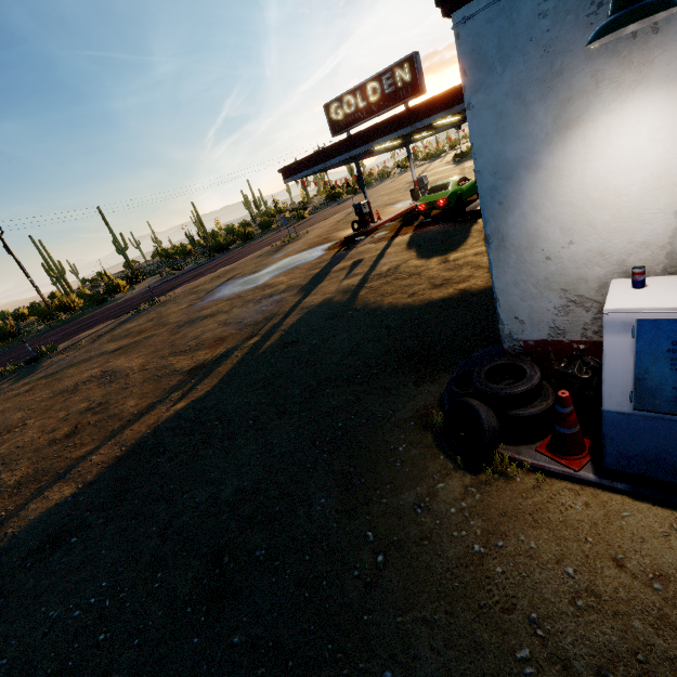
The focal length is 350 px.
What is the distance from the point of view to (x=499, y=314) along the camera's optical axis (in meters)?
4.02

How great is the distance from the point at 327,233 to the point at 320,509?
76.2ft

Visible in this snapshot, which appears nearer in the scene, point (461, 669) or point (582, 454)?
point (461, 669)

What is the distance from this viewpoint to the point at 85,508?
570 cm

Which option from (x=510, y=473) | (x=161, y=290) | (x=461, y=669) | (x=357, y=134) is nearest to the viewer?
(x=461, y=669)

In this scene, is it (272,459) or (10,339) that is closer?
(272,459)

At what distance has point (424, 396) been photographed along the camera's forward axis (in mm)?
5163

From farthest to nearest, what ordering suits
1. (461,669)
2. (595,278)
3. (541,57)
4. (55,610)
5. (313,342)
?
(313,342) → (55,610) → (595,278) → (541,57) → (461,669)

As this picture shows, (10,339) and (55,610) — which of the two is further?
(10,339)

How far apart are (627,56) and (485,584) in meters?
4.12

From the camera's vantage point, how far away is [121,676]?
126 inches

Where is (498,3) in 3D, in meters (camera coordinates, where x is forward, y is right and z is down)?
(2.72, 1.27, -2.65)

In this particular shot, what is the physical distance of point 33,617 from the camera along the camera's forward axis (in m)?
4.10

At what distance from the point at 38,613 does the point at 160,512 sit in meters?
1.53

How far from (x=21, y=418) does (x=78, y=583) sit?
906cm

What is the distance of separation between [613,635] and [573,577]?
360 mm

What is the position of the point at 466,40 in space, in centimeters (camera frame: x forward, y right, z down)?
(296, 109, -256)

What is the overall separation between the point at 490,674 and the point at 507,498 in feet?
4.53

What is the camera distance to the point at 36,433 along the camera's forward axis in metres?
9.15

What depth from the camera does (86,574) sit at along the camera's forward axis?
14.5ft

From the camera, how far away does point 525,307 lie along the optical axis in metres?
3.79

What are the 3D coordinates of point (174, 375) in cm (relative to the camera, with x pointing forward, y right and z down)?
(973, -460, 102)

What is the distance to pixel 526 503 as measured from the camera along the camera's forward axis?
3.29m
